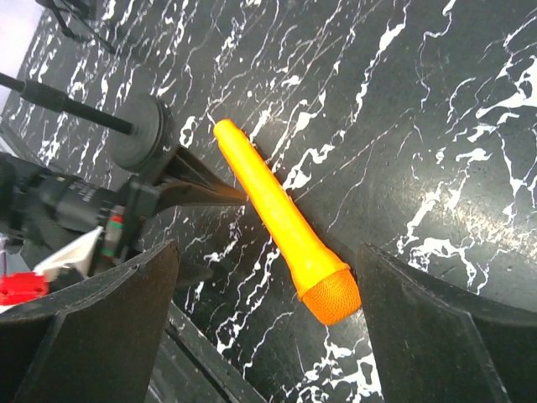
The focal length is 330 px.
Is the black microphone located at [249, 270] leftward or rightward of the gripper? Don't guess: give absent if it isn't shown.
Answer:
absent
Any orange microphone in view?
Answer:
yes
